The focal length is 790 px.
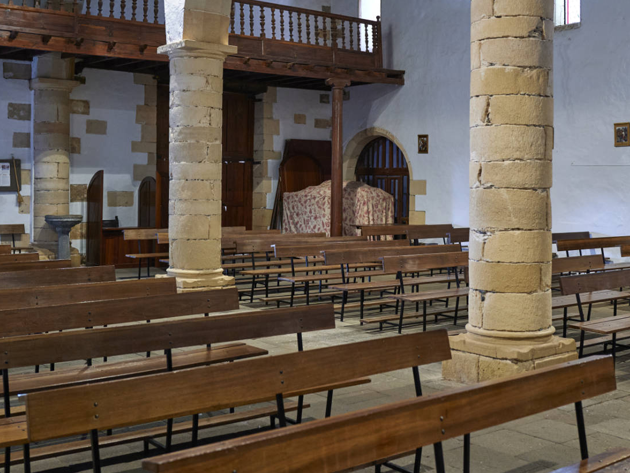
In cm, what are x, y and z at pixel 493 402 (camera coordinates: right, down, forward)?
(59, 55, 261)

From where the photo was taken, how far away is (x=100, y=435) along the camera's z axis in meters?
4.45

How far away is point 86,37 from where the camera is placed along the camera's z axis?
11459 mm

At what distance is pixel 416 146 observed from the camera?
14.7m

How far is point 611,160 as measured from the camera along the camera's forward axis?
11.4 m

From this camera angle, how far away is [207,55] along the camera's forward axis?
29.0ft

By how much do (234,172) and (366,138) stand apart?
2.75 meters

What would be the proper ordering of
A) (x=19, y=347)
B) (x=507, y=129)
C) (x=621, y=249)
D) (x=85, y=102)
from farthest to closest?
(x=85, y=102)
(x=621, y=249)
(x=507, y=129)
(x=19, y=347)

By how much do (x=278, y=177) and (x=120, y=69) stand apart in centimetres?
388

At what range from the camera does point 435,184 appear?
47.1 feet

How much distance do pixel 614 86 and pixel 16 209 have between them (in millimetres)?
9723

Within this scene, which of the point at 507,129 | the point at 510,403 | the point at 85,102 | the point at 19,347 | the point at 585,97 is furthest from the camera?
the point at 85,102

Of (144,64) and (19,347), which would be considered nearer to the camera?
(19,347)

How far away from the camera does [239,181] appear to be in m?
16.1

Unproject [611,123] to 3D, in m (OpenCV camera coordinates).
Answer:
(4.37, -1.66, 11.34)

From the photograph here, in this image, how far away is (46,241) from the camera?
1315cm

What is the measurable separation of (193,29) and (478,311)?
5.26 m

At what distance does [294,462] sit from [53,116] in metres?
12.1

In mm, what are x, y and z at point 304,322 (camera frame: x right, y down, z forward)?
(-53, 458, 4303)

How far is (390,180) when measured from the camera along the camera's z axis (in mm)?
15832

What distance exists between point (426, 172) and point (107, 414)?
40.2ft

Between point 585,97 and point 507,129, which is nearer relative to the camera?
point 507,129

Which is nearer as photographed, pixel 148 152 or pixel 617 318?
pixel 617 318
